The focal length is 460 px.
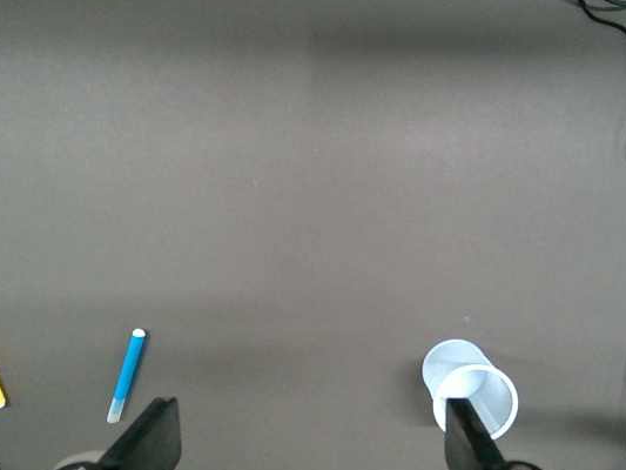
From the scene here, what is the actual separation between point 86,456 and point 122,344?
0.170 metres

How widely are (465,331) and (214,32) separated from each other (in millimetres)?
470

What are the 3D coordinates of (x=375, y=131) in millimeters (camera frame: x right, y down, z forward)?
(74, -122, 539)

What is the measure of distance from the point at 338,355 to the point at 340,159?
0.804 feet

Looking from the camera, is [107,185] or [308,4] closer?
[308,4]

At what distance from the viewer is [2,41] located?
55.5cm

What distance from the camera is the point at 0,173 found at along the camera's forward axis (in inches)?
22.62

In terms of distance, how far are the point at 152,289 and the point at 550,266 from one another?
497 millimetres

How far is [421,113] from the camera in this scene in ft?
1.748

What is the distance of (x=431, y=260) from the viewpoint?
55.2 cm

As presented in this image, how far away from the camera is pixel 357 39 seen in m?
0.528

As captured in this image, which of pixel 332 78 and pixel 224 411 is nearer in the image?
pixel 332 78

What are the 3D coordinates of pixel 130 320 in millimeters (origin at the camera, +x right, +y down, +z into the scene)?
(-233, 109, 586)

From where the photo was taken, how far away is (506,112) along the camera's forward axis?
0.526m

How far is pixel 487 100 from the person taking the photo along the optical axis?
0.526m

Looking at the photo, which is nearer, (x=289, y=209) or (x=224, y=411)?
(x=289, y=209)

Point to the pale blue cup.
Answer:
(470, 394)

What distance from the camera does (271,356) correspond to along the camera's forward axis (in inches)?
22.80
